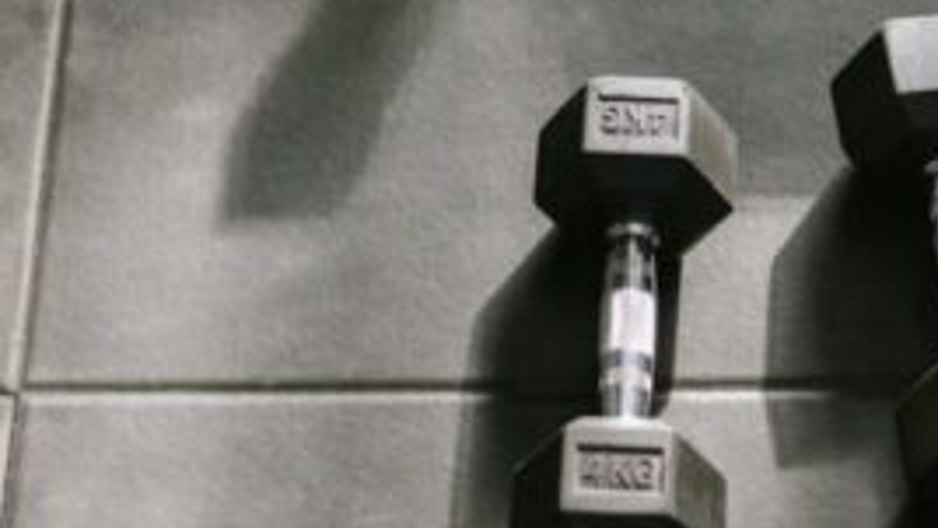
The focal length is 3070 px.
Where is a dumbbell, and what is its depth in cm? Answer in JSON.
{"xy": [624, 456], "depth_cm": 125.4}
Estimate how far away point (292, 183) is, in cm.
139.5
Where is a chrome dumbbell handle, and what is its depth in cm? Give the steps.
Location: (628, 323)
Edges: (624, 417), (635, 225)
Size in pixels = √((635 - 624)² + (417 - 225)²) = 192 px
True size ≈ 8.2 cm
Depth = focal length · true size / size in pixels = 3070 · 8.2 / 192 = 131.1 cm
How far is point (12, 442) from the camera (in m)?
1.34
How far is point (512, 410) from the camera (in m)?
1.34
